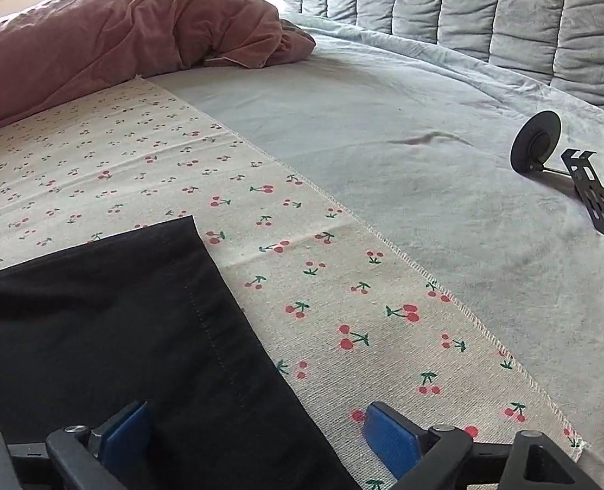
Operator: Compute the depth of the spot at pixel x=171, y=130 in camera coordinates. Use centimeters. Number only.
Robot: 40.7
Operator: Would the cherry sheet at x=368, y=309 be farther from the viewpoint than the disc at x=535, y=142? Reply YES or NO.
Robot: NO
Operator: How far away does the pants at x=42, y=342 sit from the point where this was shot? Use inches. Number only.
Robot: 6.5
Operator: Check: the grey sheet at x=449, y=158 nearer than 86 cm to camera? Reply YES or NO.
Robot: YES
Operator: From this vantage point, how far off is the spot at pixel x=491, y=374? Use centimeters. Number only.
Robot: 16.7
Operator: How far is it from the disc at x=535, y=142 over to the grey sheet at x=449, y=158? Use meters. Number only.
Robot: 0.097
